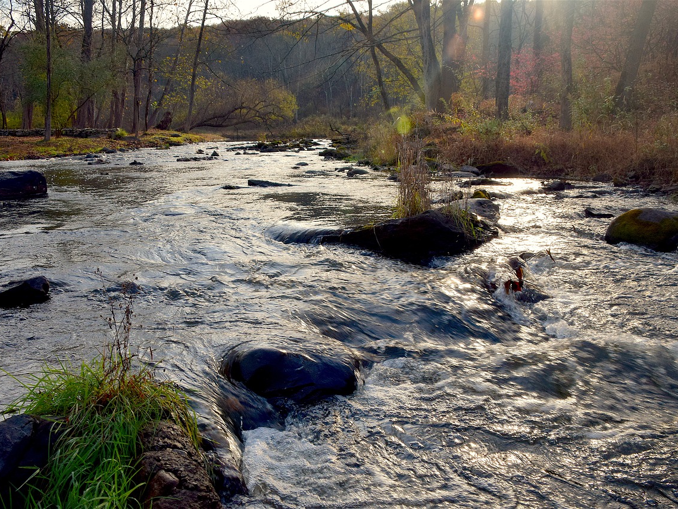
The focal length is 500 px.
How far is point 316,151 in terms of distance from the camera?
2201 centimetres

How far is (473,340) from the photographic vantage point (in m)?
3.60

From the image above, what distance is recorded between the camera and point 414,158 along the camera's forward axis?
6.27m

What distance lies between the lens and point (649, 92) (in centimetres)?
1573

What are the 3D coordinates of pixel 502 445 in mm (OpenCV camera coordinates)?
(755, 881, 2340)

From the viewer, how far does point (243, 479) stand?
2.03 meters

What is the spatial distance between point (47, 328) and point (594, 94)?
52.5ft

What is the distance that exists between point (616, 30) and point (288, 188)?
18.1m

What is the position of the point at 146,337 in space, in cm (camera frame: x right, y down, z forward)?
(-124, 53, 320)

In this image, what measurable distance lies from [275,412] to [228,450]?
1.53 feet

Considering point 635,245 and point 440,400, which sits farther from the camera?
point 635,245

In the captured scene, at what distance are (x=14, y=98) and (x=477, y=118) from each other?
52.9 meters

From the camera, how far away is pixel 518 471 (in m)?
2.16

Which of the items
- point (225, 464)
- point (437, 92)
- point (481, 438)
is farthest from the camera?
point (437, 92)

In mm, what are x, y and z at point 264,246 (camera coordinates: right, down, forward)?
(-875, -95, 5865)

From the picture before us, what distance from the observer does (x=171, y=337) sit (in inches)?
127

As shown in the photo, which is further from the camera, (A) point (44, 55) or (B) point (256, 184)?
(A) point (44, 55)

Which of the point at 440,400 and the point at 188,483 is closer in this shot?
the point at 188,483

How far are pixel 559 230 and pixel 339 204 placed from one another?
10.9 feet

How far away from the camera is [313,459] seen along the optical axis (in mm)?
2224

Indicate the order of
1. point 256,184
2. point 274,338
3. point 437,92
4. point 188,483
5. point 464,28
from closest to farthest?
point 188,483, point 274,338, point 256,184, point 437,92, point 464,28

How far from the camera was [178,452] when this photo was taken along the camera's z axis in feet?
5.89

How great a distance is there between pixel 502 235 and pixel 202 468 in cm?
532
